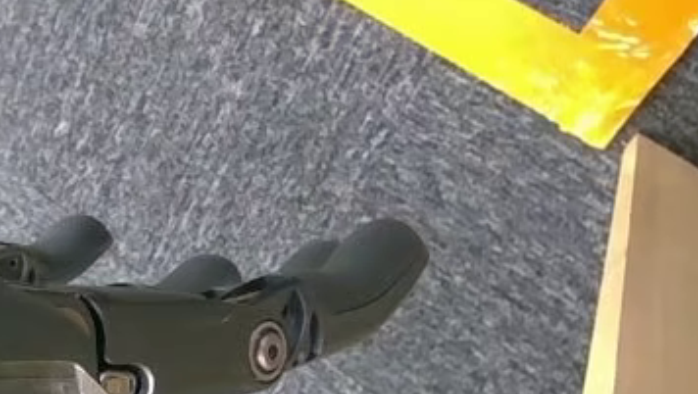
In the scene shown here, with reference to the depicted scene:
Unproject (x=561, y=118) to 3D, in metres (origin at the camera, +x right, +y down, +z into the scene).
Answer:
(0.141, -0.055, 0.614)

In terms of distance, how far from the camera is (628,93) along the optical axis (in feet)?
1.963

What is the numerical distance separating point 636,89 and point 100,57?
1.370ft

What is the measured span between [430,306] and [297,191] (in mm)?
136

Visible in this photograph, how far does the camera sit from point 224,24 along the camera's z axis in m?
0.667

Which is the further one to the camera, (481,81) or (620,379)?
(481,81)

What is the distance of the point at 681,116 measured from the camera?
0.593m

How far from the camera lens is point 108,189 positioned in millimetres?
738

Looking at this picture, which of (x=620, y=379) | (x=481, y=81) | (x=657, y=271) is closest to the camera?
(x=620, y=379)

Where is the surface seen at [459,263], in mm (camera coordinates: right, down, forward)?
(79, 49, 663)

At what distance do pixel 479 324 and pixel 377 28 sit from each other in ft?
0.773

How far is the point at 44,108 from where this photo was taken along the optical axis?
0.737 m

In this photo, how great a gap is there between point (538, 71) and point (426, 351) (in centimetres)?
23.2

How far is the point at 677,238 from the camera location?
41.0 cm

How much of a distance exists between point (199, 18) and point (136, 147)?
0.424 feet

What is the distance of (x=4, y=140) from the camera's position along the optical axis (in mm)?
759

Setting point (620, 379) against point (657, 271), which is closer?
point (620, 379)

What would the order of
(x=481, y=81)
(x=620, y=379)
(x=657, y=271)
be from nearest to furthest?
(x=620, y=379) → (x=657, y=271) → (x=481, y=81)

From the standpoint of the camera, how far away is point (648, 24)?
1.915 ft

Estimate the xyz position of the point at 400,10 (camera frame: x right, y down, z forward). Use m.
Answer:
(0.035, -0.136, 0.626)

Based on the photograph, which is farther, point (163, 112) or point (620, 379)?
point (163, 112)

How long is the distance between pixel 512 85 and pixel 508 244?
116 millimetres

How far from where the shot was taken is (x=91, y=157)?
2.410 ft
